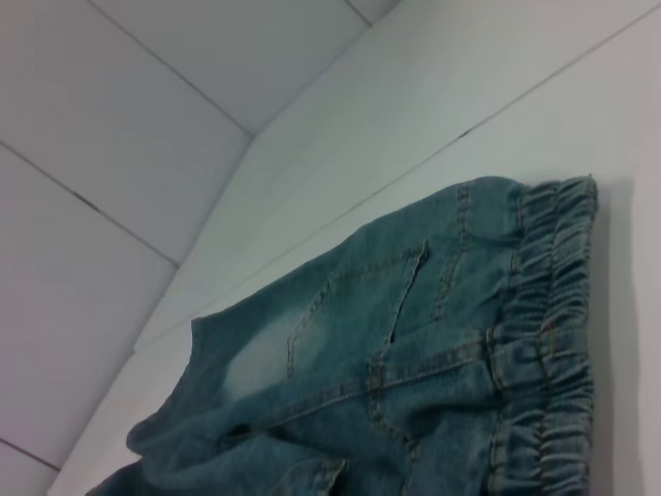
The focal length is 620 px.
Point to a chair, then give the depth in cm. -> no chair visible
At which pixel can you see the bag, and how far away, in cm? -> not visible
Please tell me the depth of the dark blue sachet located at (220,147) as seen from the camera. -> not in frame
